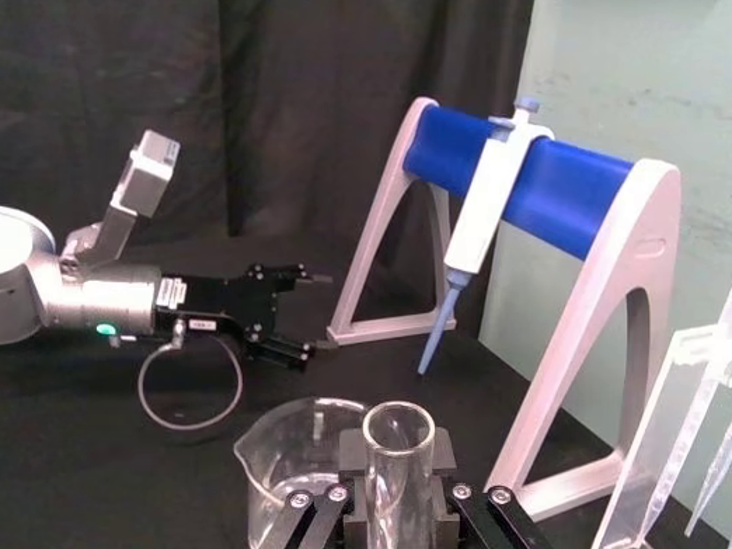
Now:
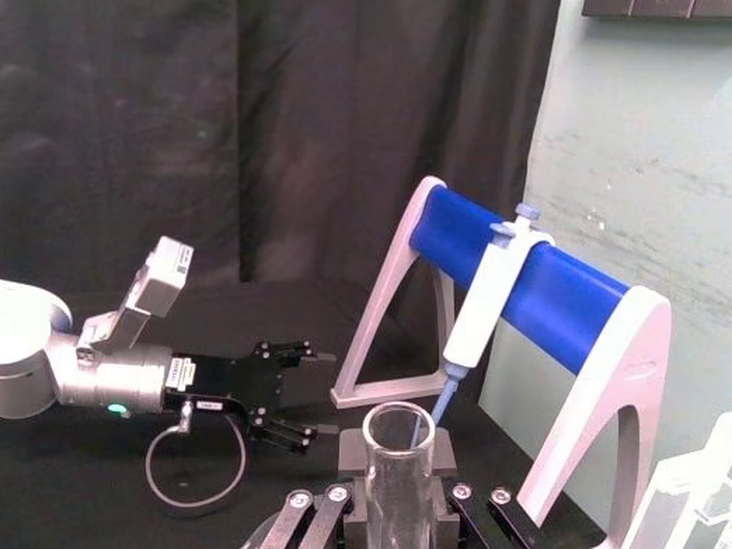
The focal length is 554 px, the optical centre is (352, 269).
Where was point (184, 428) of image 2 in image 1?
[177, 346]
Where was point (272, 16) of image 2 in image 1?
out of view
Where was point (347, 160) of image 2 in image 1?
[334, 108]
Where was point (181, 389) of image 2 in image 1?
[172, 307]
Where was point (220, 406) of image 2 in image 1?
[214, 325]
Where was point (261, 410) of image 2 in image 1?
[257, 327]
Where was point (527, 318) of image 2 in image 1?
[530, 215]
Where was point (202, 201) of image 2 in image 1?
[187, 151]
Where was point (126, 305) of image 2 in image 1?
[111, 205]
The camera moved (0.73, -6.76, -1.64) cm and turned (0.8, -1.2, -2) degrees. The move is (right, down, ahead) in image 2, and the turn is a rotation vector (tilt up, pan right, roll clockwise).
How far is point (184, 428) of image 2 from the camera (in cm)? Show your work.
Same point in image 1: (177, 346)
Lens distortion: small
Corrected for the turn = (177, 346) rotated by (-0.8, 1.2, 2) degrees = (187, 347)
Disparity in y = 347 - 428 = -81 px
Pixels from centre = 347 - 269 = 78 px
Depth = (focal length * move down - pixels from centre * move ahead) / disparity = (554 * (-6.76) - 78 * (-1.64)) / (-81) = (-3745.04 - (-127.92)) / (-81) = -3617.12 / (-81) = 44.7 cm
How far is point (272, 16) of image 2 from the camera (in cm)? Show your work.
Same point in image 1: out of view, so can't triangulate
Estimated depth ~ 77.7 cm
